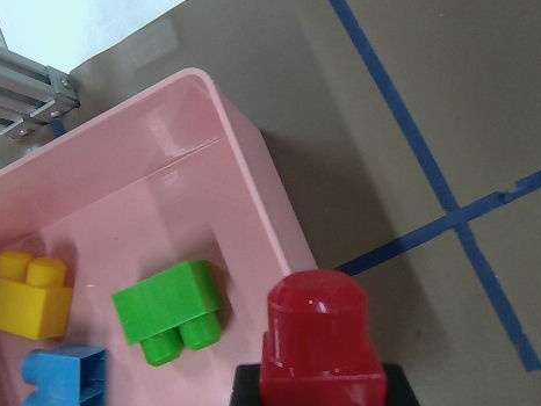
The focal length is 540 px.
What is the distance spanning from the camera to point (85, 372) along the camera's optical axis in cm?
40.0

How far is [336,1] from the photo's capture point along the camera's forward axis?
0.376m

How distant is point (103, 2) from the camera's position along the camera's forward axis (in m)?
0.526

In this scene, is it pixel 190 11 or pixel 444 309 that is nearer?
pixel 444 309

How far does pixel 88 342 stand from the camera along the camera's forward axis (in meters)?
0.419

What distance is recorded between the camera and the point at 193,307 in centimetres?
35.8

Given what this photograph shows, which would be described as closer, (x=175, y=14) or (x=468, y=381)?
(x=468, y=381)

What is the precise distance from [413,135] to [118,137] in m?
0.190

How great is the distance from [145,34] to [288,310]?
1.131 feet

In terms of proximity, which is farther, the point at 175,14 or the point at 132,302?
the point at 175,14

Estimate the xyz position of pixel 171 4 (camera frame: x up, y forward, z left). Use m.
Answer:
(0.186, 0.503, 0.093)

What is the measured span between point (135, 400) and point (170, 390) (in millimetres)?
31

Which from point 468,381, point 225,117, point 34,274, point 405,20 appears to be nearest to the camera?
point 225,117

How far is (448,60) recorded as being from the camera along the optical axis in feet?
1.149

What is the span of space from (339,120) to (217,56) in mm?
106

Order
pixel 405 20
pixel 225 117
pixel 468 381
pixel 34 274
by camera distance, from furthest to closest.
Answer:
pixel 34 274, pixel 405 20, pixel 468 381, pixel 225 117

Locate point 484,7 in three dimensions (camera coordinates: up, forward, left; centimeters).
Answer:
(12.7, 34.5, -13.9)

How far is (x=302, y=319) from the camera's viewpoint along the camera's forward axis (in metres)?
0.129

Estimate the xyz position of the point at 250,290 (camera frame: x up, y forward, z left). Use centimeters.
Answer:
(-6.2, 38.1, 1.4)

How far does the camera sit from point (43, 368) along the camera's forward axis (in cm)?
39.1

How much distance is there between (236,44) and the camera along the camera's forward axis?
39.6 cm

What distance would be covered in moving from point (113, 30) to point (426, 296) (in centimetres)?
38.2

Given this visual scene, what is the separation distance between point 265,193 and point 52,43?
0.360 m
